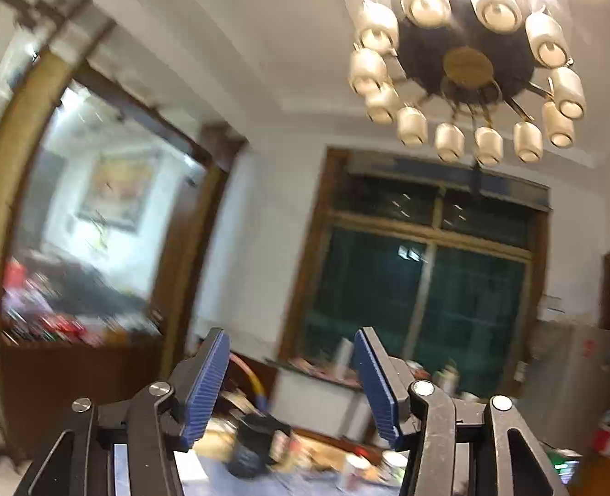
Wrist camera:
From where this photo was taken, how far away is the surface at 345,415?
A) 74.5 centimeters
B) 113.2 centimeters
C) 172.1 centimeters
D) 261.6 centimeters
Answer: C)
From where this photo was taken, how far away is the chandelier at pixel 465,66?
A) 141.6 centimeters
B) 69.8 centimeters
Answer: B)
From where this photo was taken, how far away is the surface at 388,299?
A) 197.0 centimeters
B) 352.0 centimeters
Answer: A)
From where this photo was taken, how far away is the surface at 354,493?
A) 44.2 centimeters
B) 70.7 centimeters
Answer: B)
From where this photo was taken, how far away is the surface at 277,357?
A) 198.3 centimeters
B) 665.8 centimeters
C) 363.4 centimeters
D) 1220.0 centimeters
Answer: A)
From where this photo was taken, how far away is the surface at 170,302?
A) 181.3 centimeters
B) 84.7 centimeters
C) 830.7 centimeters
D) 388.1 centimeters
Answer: A)
